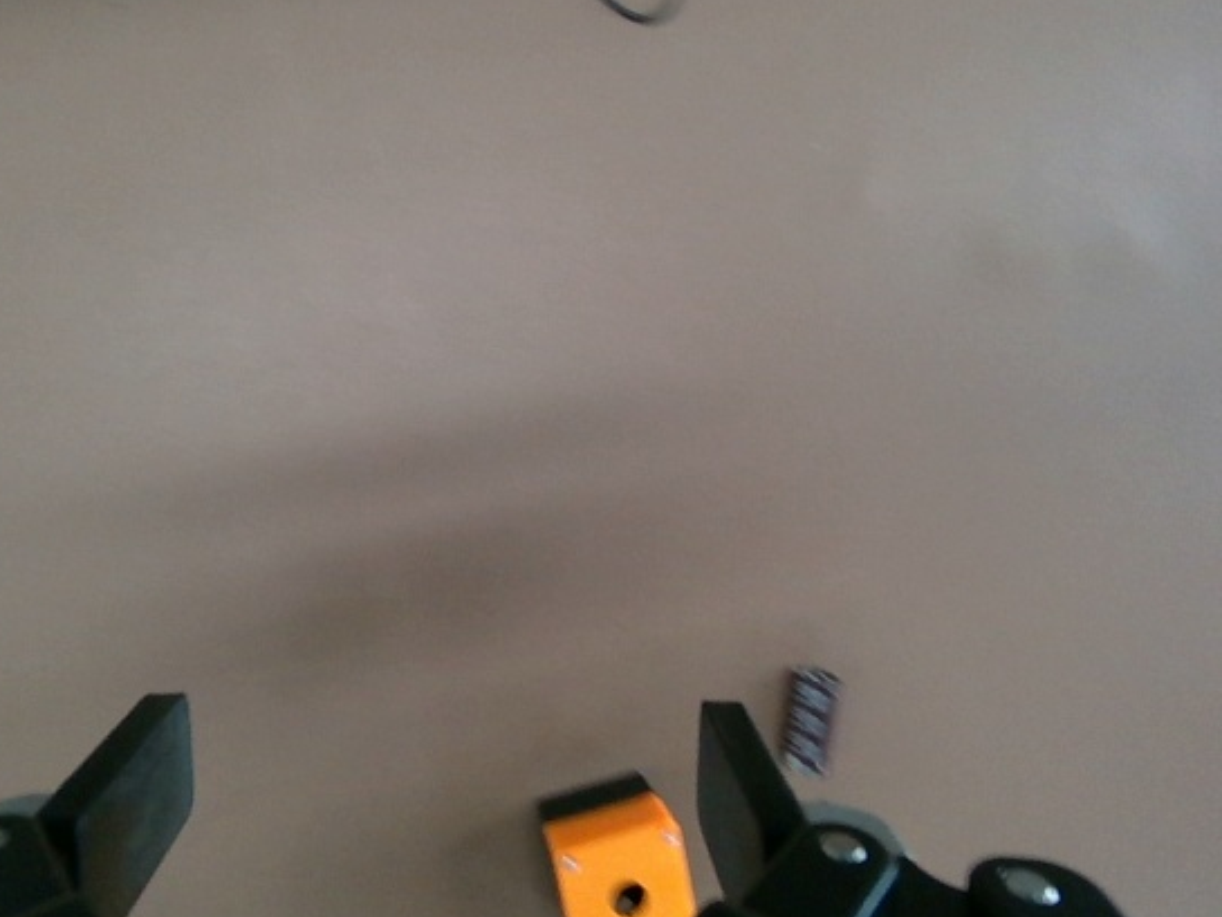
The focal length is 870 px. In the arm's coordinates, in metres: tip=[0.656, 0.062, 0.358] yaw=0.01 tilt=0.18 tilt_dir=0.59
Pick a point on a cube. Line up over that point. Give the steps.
Cube: pixel (615, 886)
Where the gripper would land: (398, 496)
Gap right in the picture: about 0.116 m
Gap up in the picture: about -0.221 m
Picture right, in the arm's axes = (cos(yaw), sin(yaw)) = (cos(0.01), sin(0.01)) = (1.000, 0.010)
Picture up, in the arm's axes = (-sin(yaw), cos(yaw)) = (-0.010, 1.000)
Move = gap right * picture right + gap up * picture up = 0.116 * (1.000, 0.010) + (-0.221) * (-0.010, 1.000) = (0.118, -0.220) m
Target = tip + move = (0.656, 0.062) + (0.118, -0.220) = (0.774, -0.158) m
Length of the move = sqrt(0.118^2 + (-0.220)^2) = 0.250 m
Lined up already (within 0.02 m)? 0.250 >= 0.02, so no
